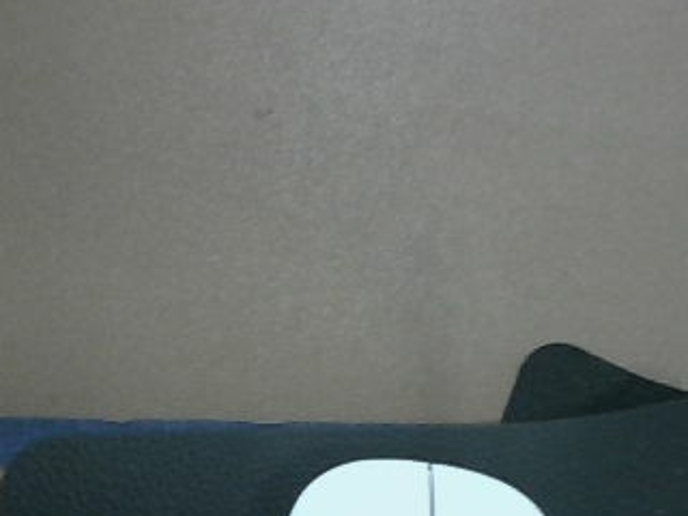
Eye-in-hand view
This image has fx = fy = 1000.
### Depth reading at point (274, 332)? A rough figure will do.
213 millimeters.

### How far from the camera would you say point (297, 259) is? A rough figure will do.
220 millimeters.

### I'd like the distance from the camera to point (207, 158). A rough figure will do.
225 millimeters.

### Compute the depth of point (185, 235) in camera coordinates. A rough figure will do.
217 millimeters.

### What depth does the camera see point (97, 190) at? A rough figure will do.
217 millimeters.

### How much distance separates the camera from point (244, 314)? A rough figure will do.
213 millimeters.

### Where along the depth axis is point (93, 362), counting from the camera? A rough figure will do.
204 millimeters.

